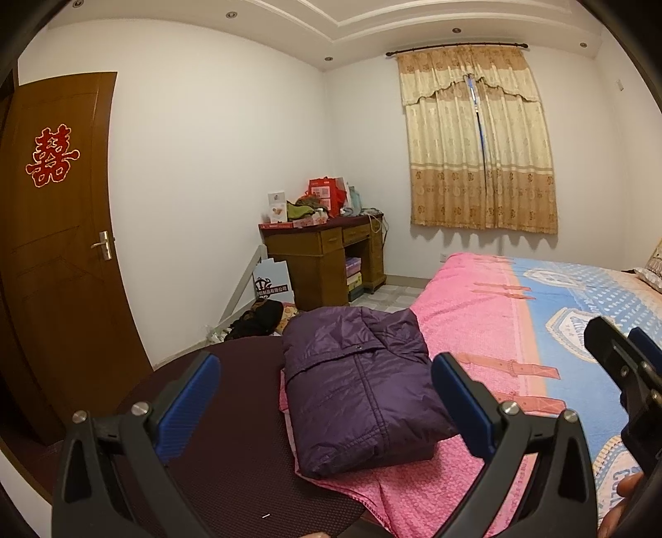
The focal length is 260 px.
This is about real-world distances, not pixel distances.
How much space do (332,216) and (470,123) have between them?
156.8cm

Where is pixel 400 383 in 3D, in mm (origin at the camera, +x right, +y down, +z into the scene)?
(85, 113, 263)

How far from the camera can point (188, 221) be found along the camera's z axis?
1391mm

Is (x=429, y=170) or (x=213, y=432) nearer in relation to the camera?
(x=213, y=432)

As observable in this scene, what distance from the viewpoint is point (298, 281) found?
1.827 m

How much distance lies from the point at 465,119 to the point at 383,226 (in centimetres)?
135.6

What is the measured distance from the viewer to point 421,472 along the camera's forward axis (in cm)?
22.9

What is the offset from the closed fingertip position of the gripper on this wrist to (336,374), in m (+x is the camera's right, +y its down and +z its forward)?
(0.014, 0.077, 0.168)

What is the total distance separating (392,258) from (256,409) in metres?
2.333

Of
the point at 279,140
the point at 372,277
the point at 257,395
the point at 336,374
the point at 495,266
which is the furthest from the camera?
the point at 372,277

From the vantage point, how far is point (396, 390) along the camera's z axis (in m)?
0.254

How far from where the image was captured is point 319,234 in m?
1.650

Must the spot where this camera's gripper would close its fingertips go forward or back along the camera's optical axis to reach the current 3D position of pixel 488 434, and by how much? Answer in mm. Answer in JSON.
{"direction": "back", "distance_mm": 74}

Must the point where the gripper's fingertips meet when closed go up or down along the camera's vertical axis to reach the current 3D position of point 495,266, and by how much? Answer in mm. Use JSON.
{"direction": "up", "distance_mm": 120}

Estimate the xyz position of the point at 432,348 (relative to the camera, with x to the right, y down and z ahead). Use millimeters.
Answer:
(221, 134, 478)

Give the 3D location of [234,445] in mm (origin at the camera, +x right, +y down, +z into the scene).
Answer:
(-129, 232, 291)

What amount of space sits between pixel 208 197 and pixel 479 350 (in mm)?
1664

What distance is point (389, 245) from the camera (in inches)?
97.92

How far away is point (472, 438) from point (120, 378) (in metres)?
1.544

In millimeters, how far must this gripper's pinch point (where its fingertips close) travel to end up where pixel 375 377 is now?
171

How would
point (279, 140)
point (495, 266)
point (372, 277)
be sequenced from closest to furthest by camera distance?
point (495, 266), point (279, 140), point (372, 277)

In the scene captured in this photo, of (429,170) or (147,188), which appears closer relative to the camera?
(147,188)

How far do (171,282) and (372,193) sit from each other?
2.004m

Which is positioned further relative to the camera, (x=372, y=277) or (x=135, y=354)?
(x=372, y=277)

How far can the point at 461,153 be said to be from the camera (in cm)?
177.2

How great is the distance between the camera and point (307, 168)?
7.279 ft

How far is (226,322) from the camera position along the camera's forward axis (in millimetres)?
1674
